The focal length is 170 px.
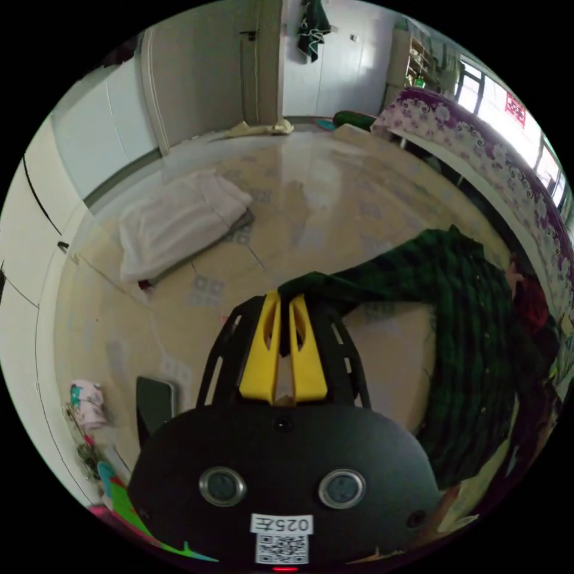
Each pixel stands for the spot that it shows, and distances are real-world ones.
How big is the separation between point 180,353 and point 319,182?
29.19 inches

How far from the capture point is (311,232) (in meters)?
0.46

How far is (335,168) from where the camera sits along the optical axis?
661 mm

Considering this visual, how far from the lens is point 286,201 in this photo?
0.53m

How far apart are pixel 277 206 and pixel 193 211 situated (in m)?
0.27

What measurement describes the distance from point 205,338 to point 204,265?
0.595 feet

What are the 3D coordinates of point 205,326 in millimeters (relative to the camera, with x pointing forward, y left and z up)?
(317, 175, -68)

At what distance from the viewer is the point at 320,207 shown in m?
0.52

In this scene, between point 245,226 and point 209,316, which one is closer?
point 209,316

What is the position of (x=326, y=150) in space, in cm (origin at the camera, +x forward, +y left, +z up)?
(77.5, -21.3, 85.5)

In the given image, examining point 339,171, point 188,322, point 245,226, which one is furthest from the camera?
point 339,171

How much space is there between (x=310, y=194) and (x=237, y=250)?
36.3 centimetres

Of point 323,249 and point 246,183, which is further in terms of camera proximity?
point 246,183

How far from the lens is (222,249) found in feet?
1.33

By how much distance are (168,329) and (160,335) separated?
0.080 feet

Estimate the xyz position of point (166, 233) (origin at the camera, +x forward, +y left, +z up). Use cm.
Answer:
(34.3, 31.7, 15.2)

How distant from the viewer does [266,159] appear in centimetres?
71.7

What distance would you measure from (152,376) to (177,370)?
75 millimetres

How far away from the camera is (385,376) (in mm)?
280

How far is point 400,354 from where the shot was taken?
0.981 ft

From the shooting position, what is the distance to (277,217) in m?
0.48

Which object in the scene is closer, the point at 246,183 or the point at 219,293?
the point at 219,293

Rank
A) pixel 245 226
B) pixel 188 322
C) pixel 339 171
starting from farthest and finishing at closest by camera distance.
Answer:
1. pixel 339 171
2. pixel 245 226
3. pixel 188 322
